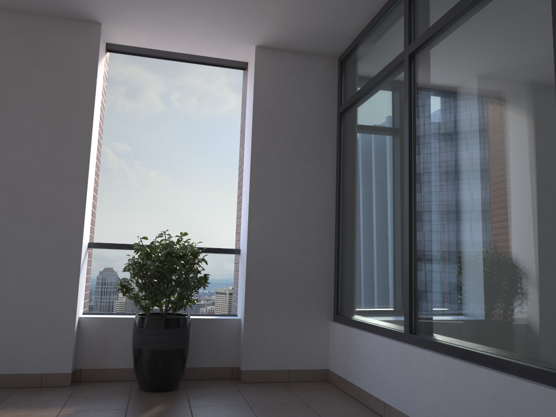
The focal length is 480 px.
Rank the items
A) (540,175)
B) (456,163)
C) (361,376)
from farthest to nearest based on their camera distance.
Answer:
(361,376) → (456,163) → (540,175)

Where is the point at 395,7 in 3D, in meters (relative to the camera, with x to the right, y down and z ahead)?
(0.84, -1.45, 3.46)

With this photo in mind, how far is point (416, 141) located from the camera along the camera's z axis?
3037 millimetres

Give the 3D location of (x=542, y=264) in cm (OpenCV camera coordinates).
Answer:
(109, 23, 198)

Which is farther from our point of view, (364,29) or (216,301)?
(216,301)

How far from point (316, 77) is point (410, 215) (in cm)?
192

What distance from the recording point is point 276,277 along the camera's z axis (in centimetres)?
409

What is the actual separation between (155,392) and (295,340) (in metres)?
1.21

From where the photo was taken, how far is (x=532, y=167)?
2.07m

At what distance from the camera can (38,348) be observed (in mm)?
3594

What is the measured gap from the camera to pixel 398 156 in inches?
128

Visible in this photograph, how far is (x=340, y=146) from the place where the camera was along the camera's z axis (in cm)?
432

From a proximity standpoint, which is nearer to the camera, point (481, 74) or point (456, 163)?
point (481, 74)

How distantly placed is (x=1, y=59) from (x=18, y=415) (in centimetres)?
264

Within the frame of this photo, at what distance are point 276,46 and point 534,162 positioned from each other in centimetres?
279

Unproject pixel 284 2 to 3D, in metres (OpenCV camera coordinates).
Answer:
(0.05, -1.54, 3.60)

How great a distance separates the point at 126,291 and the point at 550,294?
9.23 feet

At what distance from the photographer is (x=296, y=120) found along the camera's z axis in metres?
4.31

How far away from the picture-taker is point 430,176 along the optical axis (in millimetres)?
2852

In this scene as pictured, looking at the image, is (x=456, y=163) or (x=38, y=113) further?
(x=38, y=113)

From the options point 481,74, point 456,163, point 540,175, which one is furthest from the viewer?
point 456,163

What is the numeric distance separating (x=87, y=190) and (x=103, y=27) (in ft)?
4.61

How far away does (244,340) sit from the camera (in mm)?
3970
